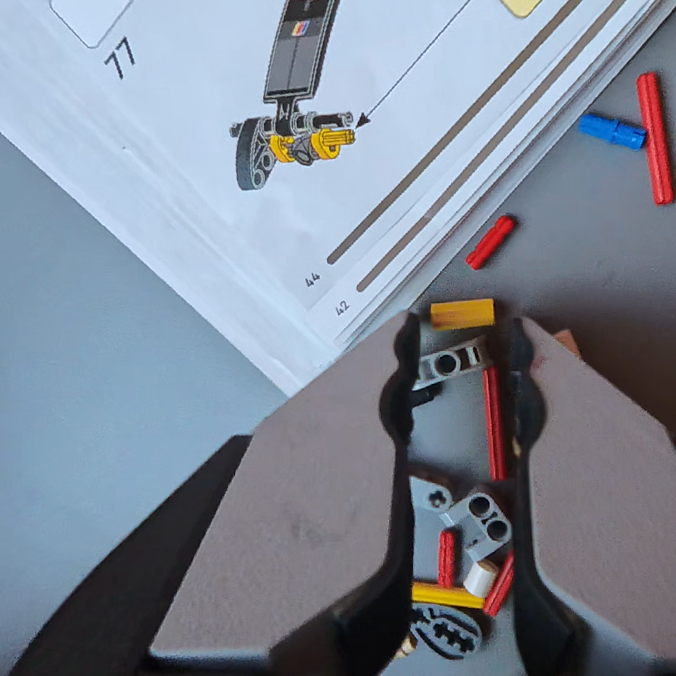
Okay, pixel (71, 57) versus the red axle near (494, 422): which one's closer to the camera?
A: the red axle near (494, 422) B: pixel (71, 57)
A

Report the point-to-point distance between the red axle near (494, 422) and the grey connector near (449, 362).
2.0 cm

Which is farther from the spot the photo was taken from, the blue pin near (611, 129) or pixel (321, 671)?
A: pixel (321, 671) B: the blue pin near (611, 129)
B

Tell me the distance between pixel (208, 561) and the blue pin near (611, 129).
A: 5.9 cm B: 12.8 cm
B

Compute the depth difference, the grey connector near (449, 362) minus pixel (208, 561).
A: 4.3 cm B: 7.4 cm C: 12.6 cm
B

is the camera less than 10 cm away from pixel (270, 655)
A: No B: Yes
B

Compute the depth of pixel (469, 599) in camera coordinates.
A: 31.8 cm B: 15.3 cm C: 66.1 cm D: 137.5 cm
B

